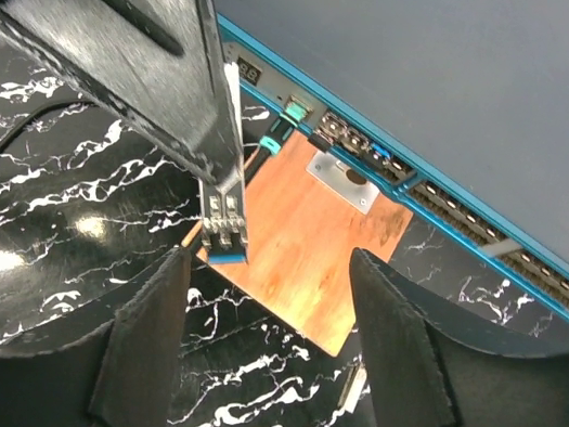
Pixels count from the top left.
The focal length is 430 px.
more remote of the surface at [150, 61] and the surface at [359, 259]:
the surface at [359, 259]
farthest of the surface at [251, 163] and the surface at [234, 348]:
the surface at [234, 348]
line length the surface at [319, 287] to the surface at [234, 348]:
12 centimeters
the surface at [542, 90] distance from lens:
27 centimeters
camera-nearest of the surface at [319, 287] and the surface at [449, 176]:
the surface at [449, 176]
